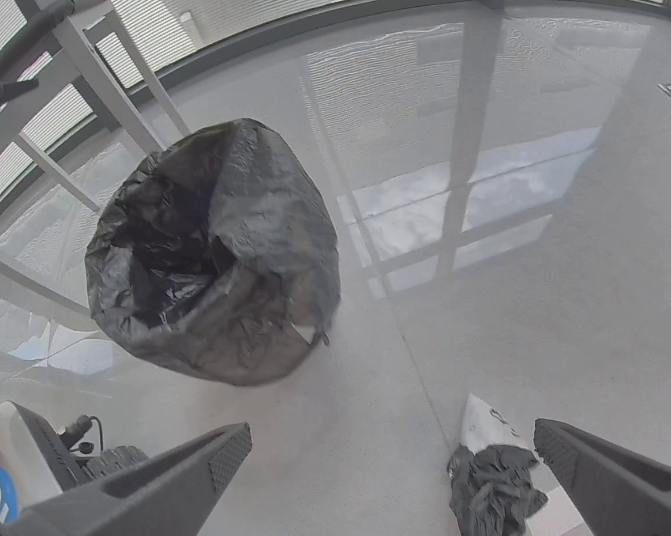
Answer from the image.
[request] Estimate the distance from the camera to point <172, 39>. A rough figure will do.
[reply] About 869 mm.
[request] Estimate the distance from the camera to point <507, 215>. A rough figure will do.
[reply] About 434 mm.
[request] Estimate the distance from the camera to point <293, 42>. A rough figure will do.
[reply] About 902 mm.
[request] Estimate the distance from the camera to point <619, 127>. A rough figure will do.
[reply] About 460 mm.
[request] Estimate the distance from the camera to point <154, 357>. A rough figure will do.
[reply] About 210 mm.
[request] Estimate the distance from the camera to point <147, 420>. A rough figure will do.
[reply] About 431 mm.
